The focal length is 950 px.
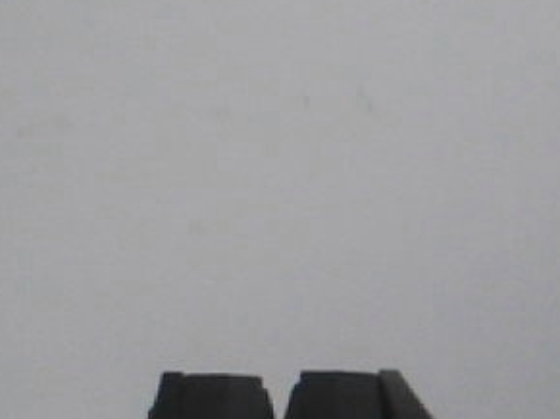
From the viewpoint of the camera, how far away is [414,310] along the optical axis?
3.028 ft

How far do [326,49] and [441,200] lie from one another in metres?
0.19

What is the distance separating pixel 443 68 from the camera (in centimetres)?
94.8

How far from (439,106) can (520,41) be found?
0.341 feet

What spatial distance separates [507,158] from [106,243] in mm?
406

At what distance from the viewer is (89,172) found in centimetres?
96.0

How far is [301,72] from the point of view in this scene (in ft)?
3.14

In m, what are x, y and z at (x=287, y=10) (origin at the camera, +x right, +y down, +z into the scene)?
(0.008, -0.203, 0.964)

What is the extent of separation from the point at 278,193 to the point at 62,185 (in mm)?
219

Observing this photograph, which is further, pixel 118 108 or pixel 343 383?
pixel 118 108

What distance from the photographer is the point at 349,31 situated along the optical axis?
958 millimetres

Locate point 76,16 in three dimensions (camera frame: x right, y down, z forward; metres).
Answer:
(-0.210, -0.200, 0.979)

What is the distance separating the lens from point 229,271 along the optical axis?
940 millimetres

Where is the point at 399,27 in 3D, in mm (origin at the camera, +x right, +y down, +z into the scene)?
(121, -183, 955)

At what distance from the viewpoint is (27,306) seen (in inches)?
37.38

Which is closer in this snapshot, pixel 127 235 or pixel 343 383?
pixel 343 383

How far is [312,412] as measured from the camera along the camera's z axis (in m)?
0.10

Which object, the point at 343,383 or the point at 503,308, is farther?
the point at 503,308

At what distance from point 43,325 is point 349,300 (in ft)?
1.00

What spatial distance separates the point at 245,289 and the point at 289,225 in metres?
0.08

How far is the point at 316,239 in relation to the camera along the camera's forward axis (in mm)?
937
